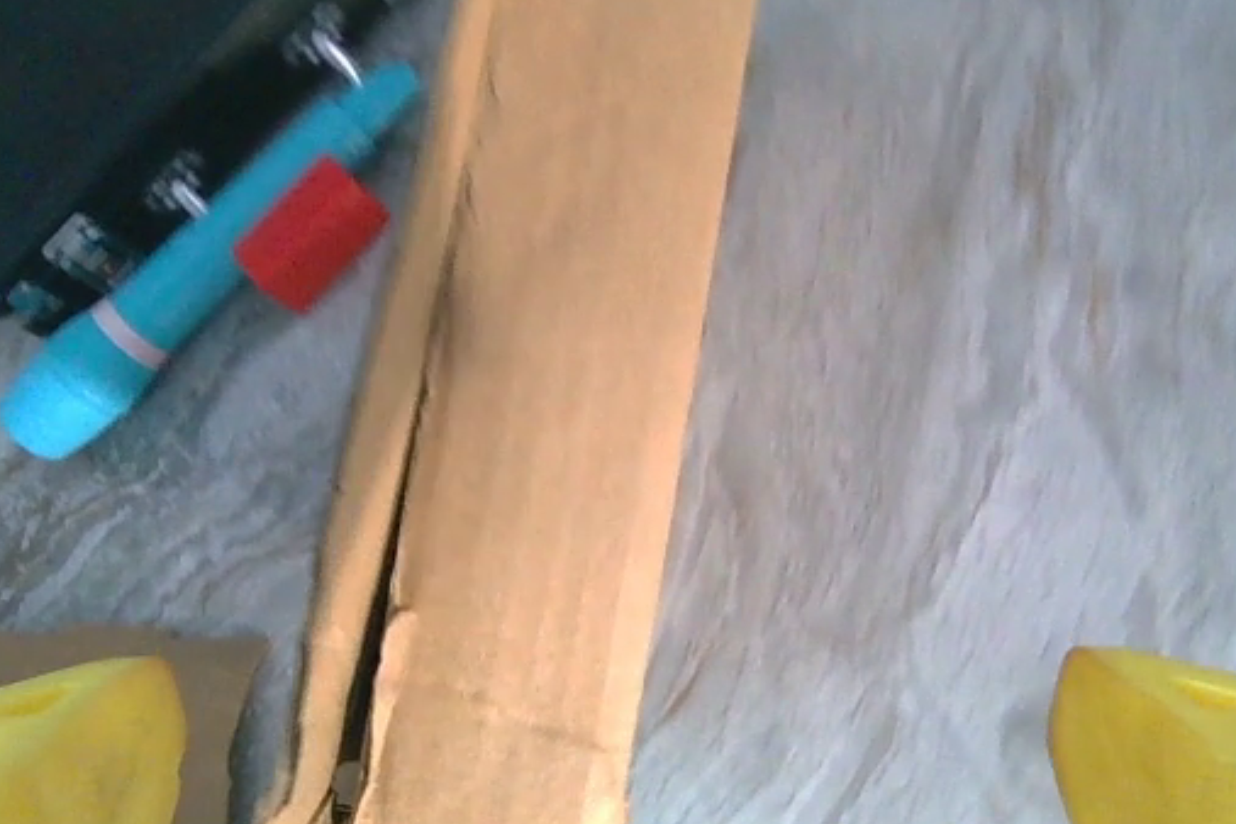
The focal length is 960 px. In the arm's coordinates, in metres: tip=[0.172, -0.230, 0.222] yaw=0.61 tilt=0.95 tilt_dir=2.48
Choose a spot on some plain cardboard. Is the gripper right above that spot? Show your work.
Plain cardboard: pixel (213, 666)
Spot straight below the gripper: (898, 770)
Offset right in the image: about -0.243 m
Offset up in the image: about 0.038 m
Image right, in the arm's axes = (cos(yaw), sin(yaw)) = (cos(0.61), sin(0.61)) = (0.820, 0.573)
Image up, in the arm's axes = (-sin(yaw), cos(yaw)) = (-0.573, 0.820)
Move = offset right * image right + offset up * image up = -0.243 * (0.820, 0.573) + 0.038 * (-0.573, 0.820) = (-0.221, -0.108) m
New position = tip + move = (0.172, -0.230) + (-0.221, -0.108) = (-0.049, -0.338) m
Distance to move = sqrt((-0.221)^2 + (-0.108)^2) = 0.246 m
Lined up (within 0.02 m)? 0.246 >= 0.02, so no
